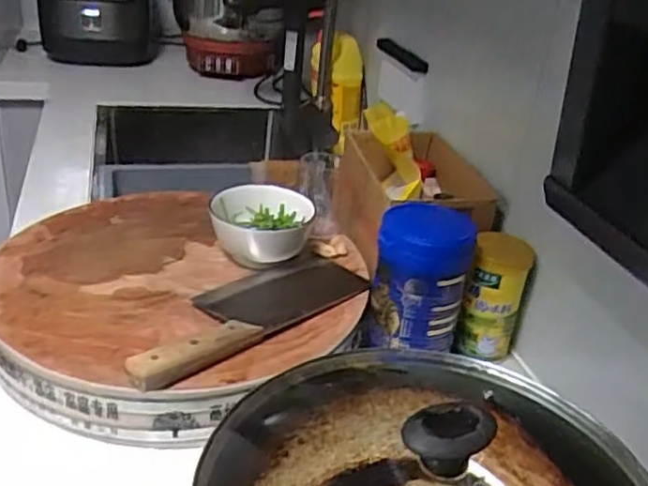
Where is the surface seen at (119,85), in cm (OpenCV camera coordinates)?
(-63.6, -48.9, 217.4)

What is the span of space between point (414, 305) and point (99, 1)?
148.8 centimetres

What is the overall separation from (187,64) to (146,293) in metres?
1.38

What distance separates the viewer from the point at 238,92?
6.407 feet

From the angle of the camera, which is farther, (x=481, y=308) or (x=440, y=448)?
(x=481, y=308)

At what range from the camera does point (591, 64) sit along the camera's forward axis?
1.885ft

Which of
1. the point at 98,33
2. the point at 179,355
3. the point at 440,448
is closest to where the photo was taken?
the point at 440,448

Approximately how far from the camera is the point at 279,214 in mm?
919

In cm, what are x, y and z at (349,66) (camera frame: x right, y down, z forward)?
(5.1, -35.5, 138.6)

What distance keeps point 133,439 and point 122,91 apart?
66.11 inches

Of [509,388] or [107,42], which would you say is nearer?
[509,388]

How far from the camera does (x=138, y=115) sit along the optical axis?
1784 mm

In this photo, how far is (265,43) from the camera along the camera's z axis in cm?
198.6

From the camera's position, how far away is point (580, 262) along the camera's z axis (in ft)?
2.65

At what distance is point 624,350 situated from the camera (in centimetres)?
79.1

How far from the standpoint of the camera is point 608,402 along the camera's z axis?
798 millimetres

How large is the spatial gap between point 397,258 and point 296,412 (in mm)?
251

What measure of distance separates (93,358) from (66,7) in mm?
1597

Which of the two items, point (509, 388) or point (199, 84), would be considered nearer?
point (509, 388)

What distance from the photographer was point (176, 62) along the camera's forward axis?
2.02 meters

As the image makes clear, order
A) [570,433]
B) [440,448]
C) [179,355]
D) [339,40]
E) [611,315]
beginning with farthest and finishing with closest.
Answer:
[339,40]
[611,315]
[179,355]
[570,433]
[440,448]

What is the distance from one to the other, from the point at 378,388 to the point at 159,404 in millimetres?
216

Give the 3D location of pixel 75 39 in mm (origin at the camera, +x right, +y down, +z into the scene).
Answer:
(-723, -591, 2038)
